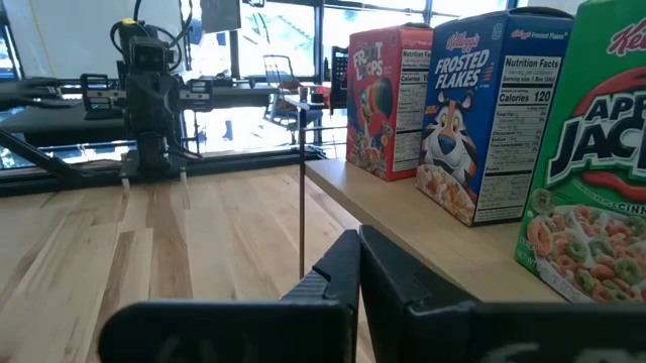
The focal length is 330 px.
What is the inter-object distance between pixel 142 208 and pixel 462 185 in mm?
540

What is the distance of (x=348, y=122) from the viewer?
31.8cm

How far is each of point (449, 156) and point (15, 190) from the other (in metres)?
0.765

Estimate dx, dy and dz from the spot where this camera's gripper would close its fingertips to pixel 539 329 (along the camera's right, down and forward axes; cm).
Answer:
(1.2, -0.3, -7.4)

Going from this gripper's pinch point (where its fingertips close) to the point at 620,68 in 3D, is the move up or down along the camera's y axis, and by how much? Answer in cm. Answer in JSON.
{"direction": "up", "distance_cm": 6.0}

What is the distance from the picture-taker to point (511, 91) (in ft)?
0.585

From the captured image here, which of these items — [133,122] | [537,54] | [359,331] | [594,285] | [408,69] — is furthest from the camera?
[133,122]

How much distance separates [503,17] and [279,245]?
374 millimetres

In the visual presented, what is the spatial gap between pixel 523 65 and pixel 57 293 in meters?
0.478

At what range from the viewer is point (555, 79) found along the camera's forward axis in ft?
0.597

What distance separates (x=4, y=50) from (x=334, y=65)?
261.4 centimetres

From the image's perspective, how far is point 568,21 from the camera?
0.173 meters

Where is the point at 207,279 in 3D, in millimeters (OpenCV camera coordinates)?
(-142, 114, 382)

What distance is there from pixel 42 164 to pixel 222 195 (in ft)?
1.101

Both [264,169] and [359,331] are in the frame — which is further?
[264,169]

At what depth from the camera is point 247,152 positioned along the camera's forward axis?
842 millimetres

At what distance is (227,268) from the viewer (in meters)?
0.404

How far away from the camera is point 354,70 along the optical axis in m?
0.297

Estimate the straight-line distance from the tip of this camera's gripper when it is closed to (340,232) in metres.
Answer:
0.395

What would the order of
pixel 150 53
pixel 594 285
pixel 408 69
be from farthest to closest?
pixel 150 53 → pixel 408 69 → pixel 594 285

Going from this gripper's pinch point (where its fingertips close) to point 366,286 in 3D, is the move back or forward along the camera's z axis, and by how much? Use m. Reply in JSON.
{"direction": "back", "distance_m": 0.023}

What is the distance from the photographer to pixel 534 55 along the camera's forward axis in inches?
6.89

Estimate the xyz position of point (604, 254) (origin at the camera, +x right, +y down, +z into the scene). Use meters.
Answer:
(0.106, 0.028, 0.125)

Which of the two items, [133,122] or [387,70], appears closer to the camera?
[387,70]

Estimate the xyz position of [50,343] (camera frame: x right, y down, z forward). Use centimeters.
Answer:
(-25.0, 14.5, 29.2)

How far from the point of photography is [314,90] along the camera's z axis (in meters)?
3.005

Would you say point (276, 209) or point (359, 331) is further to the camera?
point (276, 209)
